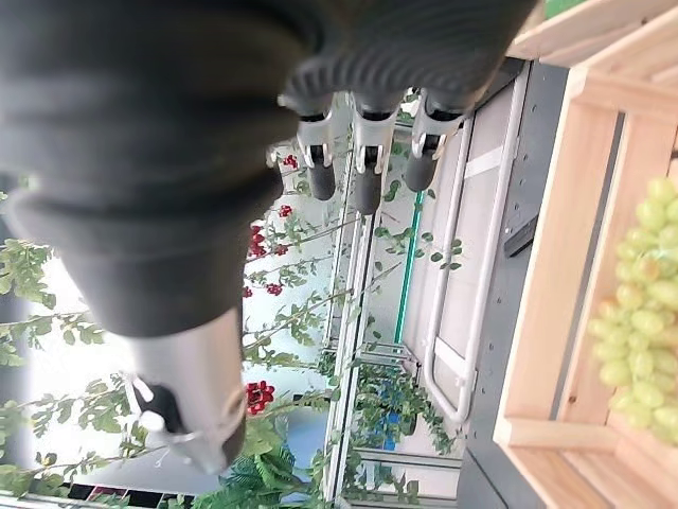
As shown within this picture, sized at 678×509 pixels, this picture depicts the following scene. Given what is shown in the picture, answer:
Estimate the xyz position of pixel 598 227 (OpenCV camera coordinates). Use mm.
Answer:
(228, -36, 279)

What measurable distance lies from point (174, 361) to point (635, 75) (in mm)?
346

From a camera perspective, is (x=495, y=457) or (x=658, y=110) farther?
(x=495, y=457)

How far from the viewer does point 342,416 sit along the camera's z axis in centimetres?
92.0

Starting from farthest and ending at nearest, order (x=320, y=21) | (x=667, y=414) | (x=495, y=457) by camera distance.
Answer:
1. (x=495, y=457)
2. (x=667, y=414)
3. (x=320, y=21)

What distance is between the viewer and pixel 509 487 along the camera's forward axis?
1.607ft

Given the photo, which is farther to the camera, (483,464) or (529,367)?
(483,464)

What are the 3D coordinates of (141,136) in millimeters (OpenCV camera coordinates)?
(-27, -20, 50)

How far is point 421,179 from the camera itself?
17.9 cm

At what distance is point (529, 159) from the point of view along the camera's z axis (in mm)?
521

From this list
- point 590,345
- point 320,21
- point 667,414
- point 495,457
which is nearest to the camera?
point 320,21

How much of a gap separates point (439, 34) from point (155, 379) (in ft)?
0.317

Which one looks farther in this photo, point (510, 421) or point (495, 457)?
point (495, 457)

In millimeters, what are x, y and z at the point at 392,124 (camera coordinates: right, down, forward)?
(29, -60, 139)

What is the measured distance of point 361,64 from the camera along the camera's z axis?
78mm

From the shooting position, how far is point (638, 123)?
0.262 m

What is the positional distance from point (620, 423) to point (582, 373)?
0.173 ft

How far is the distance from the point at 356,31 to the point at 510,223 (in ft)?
1.858

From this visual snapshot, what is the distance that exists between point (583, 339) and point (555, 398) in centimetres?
5.7

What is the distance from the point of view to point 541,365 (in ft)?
0.967

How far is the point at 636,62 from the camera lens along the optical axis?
8.77 inches

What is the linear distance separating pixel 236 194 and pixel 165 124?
0.053 feet

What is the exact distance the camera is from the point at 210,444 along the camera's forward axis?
0.085 m
